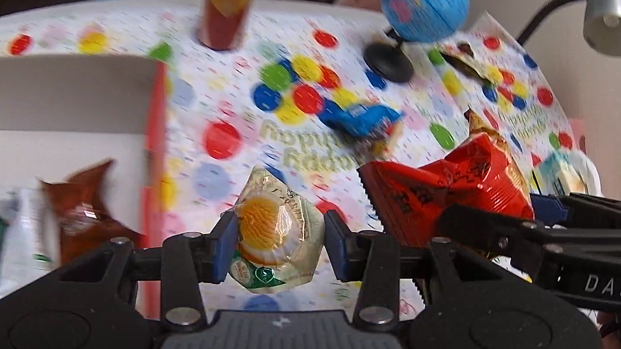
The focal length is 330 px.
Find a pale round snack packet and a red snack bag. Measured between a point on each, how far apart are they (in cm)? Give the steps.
Pale round snack packet: at (282, 231), depth ≈ 13.3 cm
Red snack bag: at (481, 175), depth ≈ 14.1 cm
Offset in the image plane ≈ 10.0 cm
Depth offset = 14.1 − 13.3 = 0.8 cm
Total distance = √(offset in the image plane² + depth offset²) = √(10.0² + 0.8²) = 10.0 cm
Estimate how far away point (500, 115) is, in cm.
55.3
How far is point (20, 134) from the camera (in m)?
0.295
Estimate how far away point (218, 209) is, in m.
0.316
